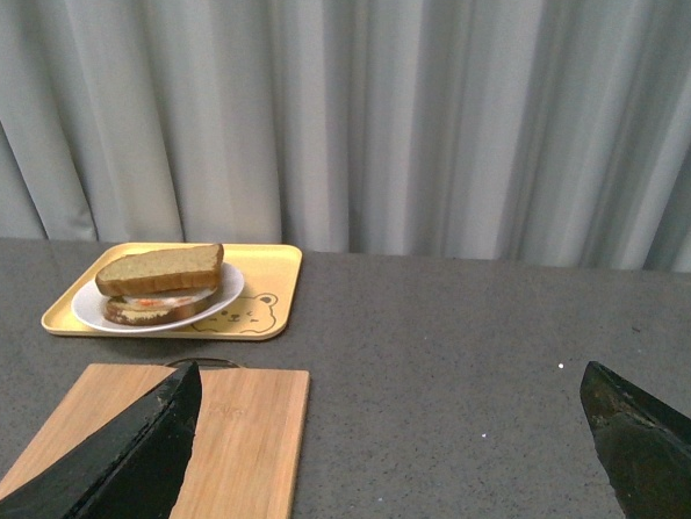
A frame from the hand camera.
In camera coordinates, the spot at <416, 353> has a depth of 53.4 centimetres.
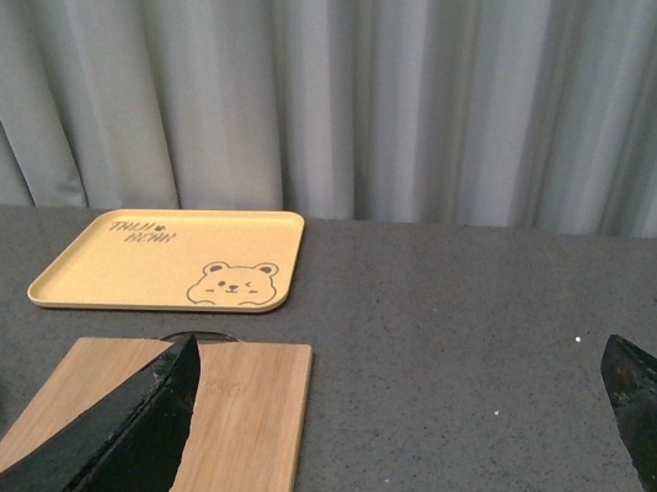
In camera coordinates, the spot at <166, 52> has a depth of 66.2 centimetres.
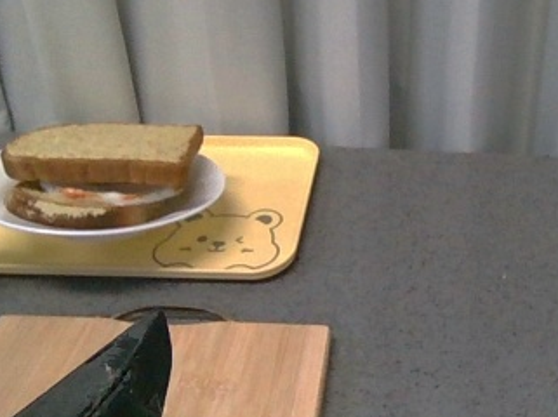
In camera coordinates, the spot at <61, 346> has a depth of 50.5 centimetres.
